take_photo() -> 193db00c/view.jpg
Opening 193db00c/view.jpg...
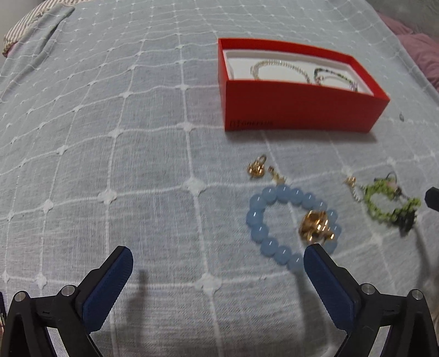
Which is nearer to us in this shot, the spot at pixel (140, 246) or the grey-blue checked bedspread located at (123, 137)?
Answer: spot at pixel (140, 246)
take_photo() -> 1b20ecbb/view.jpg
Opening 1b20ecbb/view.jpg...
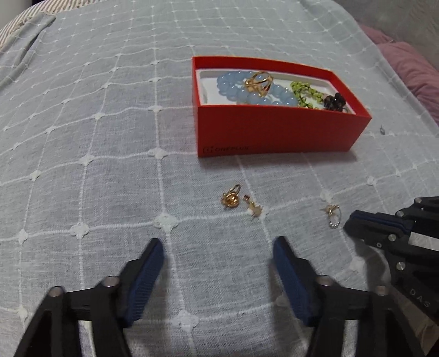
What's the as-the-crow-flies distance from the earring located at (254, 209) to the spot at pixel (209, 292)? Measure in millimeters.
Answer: 69
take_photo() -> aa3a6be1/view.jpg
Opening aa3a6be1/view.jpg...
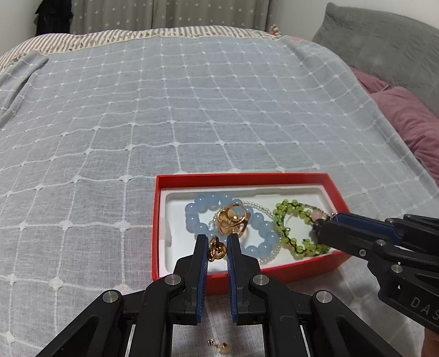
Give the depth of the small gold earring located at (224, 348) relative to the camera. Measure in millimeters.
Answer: 118
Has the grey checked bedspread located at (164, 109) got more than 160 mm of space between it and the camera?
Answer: yes
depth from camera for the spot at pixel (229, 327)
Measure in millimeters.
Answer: 132
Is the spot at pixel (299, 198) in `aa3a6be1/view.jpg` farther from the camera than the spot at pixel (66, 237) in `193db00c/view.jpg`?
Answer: yes
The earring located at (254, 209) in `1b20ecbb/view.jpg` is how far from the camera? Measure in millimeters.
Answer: 149
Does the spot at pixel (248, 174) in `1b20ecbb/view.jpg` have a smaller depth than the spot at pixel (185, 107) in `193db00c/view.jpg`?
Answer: yes
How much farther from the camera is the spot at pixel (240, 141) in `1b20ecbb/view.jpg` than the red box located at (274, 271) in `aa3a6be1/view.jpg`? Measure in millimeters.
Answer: 40
